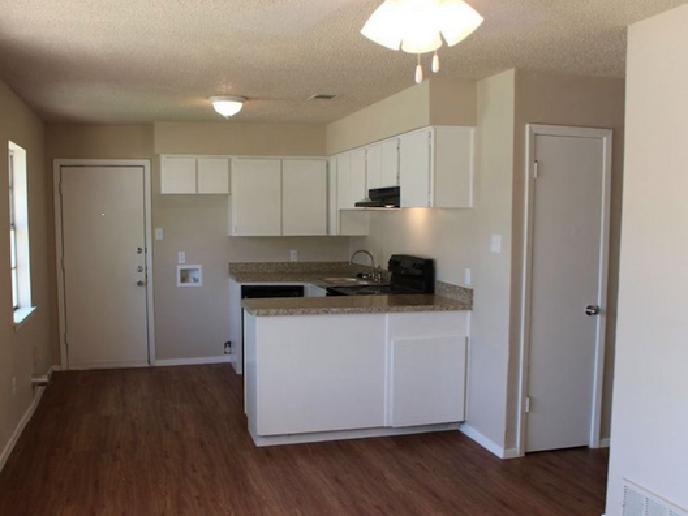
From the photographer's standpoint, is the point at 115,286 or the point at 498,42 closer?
the point at 498,42

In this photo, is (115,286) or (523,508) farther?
(115,286)

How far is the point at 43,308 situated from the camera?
17.4ft

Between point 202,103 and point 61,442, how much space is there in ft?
8.47

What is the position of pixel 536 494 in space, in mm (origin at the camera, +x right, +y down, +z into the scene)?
(1027, 1265, 3365)

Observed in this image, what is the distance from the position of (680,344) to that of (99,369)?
16.5 feet

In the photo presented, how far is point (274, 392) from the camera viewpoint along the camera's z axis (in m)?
3.91

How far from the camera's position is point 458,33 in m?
2.21

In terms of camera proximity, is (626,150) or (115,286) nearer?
(626,150)

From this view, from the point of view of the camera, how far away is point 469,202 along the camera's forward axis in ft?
13.3

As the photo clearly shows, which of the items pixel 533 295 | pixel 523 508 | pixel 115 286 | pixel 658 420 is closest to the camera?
pixel 658 420

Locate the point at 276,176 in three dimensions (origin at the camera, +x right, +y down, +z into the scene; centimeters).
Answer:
(-63, -76, 584)

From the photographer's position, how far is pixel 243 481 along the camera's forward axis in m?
3.49

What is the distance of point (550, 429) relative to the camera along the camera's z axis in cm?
394

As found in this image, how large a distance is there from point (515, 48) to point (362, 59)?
2.59 ft

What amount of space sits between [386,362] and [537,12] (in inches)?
90.8

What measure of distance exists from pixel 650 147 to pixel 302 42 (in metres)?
1.66

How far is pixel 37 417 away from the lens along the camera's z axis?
4.47 meters

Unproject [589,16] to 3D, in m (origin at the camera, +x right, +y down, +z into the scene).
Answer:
(1.05, -1.03, 2.69)

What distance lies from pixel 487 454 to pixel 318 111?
2.89 meters

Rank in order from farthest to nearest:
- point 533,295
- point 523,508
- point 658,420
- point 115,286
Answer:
point 115,286, point 533,295, point 523,508, point 658,420

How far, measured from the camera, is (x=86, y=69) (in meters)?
3.58

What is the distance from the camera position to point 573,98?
3811 mm
